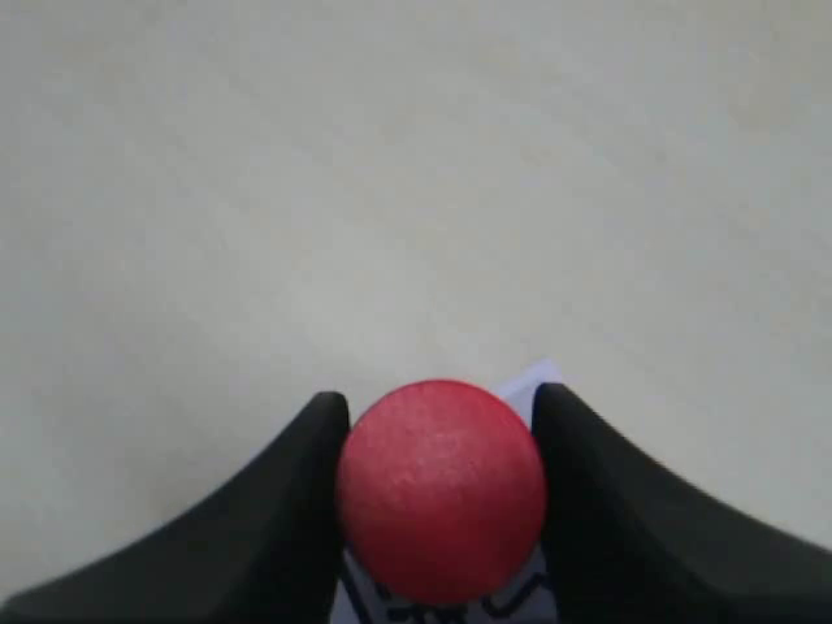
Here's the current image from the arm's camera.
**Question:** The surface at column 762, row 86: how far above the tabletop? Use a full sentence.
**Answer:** Measured up from the tabletop, the surface at column 762, row 86 is at 0.0 inches.

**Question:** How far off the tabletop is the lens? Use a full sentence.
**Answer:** The lens's height over the tabletop is 6.2 inches.

